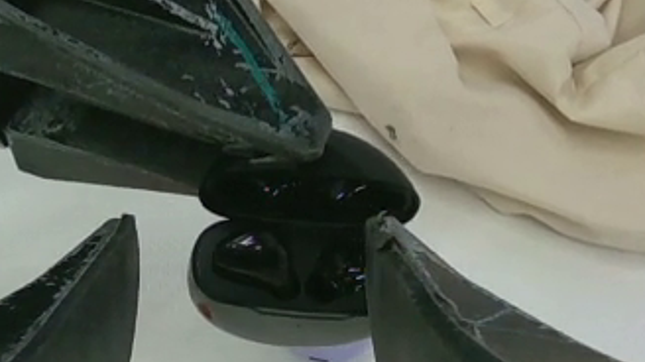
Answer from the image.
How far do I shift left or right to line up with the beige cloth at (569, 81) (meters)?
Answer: right by 0.182
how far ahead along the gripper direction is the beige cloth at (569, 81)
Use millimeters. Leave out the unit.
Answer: 227
